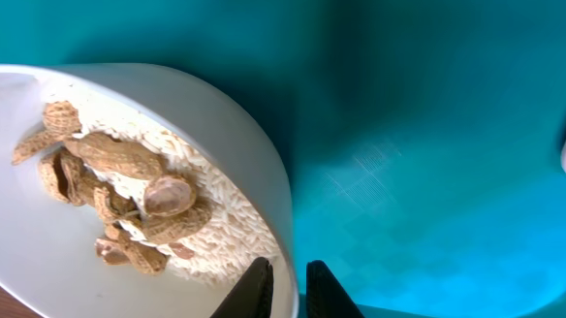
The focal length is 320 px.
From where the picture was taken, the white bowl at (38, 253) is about 12.3cm away.
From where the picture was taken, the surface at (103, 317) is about 12.9cm away.
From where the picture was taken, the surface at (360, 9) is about 8.9cm away.
